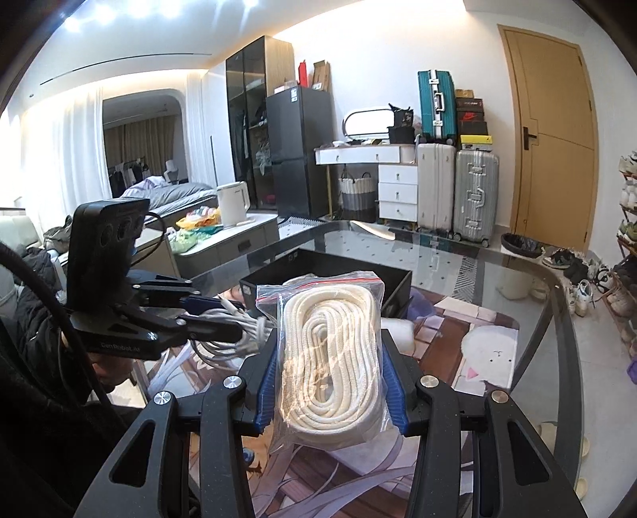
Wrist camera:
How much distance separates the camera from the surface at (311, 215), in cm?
246.6cm.
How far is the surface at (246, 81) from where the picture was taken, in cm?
214.5cm.
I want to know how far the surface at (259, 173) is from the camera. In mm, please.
2737mm.
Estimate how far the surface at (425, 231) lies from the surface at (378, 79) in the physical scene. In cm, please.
161.0cm.
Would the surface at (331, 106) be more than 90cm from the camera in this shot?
Yes.
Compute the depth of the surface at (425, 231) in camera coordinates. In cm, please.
190.7cm.
